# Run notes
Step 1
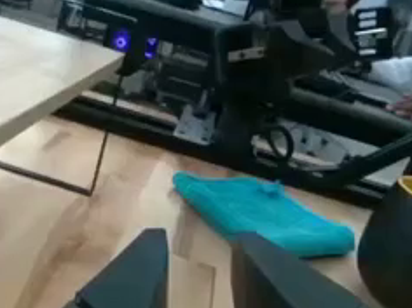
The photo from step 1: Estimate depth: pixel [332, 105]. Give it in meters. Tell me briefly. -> The camera is separated from pixel [332, 105] by 0.86 m.
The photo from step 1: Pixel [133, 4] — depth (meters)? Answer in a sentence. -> Seen from the camera, pixel [133, 4] lies at a depth of 1.09 m.
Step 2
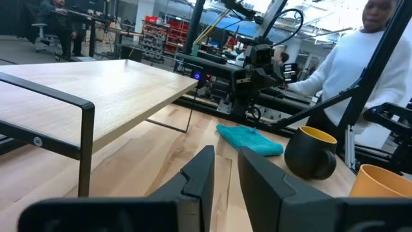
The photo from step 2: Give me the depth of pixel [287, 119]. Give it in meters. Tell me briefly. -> Pixel [287, 119] is at a depth of 0.79 m.
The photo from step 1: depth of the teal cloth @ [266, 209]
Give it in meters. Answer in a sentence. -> The teal cloth @ [266, 209] has a depth from the camera of 0.61 m.
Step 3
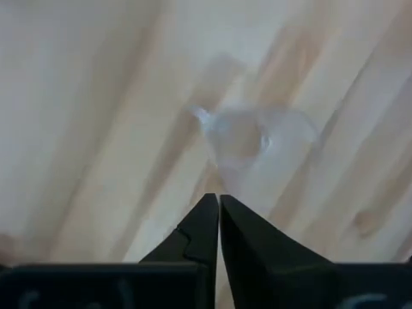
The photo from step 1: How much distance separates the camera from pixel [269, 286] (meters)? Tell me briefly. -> The distance between the lens and pixel [269, 286] is 0.08 m.
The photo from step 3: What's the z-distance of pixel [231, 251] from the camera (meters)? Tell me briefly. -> Looking through the camera, pixel [231, 251] is about 0.08 m away.
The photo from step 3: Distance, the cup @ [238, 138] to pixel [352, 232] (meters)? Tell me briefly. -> Going straight from the cup @ [238, 138] to pixel [352, 232] covers 0.18 m.
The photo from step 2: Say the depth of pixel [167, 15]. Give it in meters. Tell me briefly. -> Measured from the camera, pixel [167, 15] is 4.17 m away.
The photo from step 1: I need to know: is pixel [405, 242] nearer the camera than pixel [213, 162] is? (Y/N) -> Y
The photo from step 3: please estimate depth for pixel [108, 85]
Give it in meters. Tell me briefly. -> The picture puts pixel [108, 85] at a depth of 0.23 m.
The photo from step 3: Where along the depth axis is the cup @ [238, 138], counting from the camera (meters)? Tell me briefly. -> Measured from the camera, the cup @ [238, 138] is 0.26 m away.
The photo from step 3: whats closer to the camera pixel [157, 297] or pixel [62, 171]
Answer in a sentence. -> Comparing how far pixel [157, 297] and pixel [62, 171] are from the camera, the nearer is pixel [157, 297].
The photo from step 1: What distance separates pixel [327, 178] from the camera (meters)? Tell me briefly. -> The camera's distance to pixel [327, 178] comes out to 0.80 m.
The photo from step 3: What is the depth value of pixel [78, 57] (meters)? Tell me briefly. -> The depth of pixel [78, 57] is 0.22 m.
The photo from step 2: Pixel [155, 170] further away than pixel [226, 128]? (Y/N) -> N
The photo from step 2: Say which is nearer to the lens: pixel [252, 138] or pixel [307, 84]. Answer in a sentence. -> Between pixel [252, 138] and pixel [307, 84], the lens is nearest to pixel [252, 138].
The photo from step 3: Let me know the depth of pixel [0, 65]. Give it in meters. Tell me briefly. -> Along the camera's viewing axis, pixel [0, 65] is 0.21 m out.
